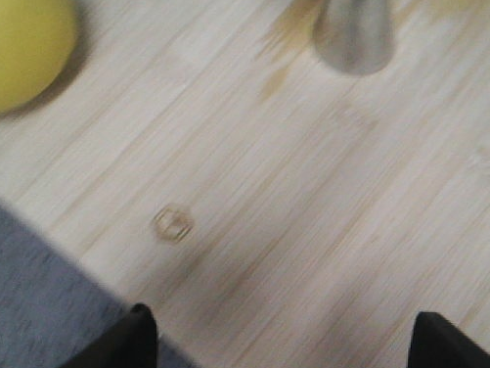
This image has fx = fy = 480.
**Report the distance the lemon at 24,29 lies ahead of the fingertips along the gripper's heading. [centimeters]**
~9.7 centimeters

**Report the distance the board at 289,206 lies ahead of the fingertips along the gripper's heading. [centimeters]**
~10.2 centimeters

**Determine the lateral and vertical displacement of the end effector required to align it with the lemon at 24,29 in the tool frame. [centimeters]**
9.6 centimeters to the left; 7.0 centimeters up

